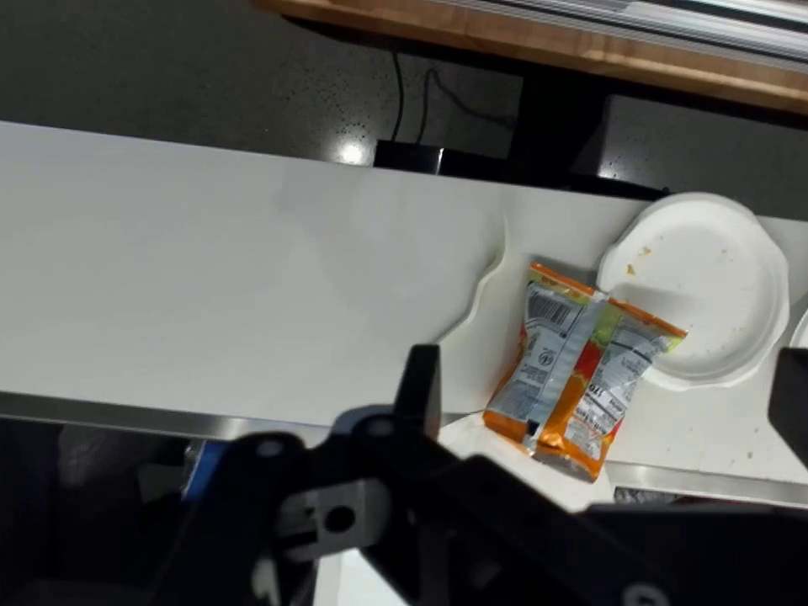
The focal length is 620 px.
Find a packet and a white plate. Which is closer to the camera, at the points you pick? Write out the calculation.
Packet: at (594, 342), depth ≈ 42.7 cm
White plate: at (695, 263), depth ≈ 48.1 cm
Comparison: 42.7 < 48.1
Answer: packet
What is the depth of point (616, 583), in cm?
7.1
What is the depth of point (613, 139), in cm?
133.7
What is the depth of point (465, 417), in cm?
46.8
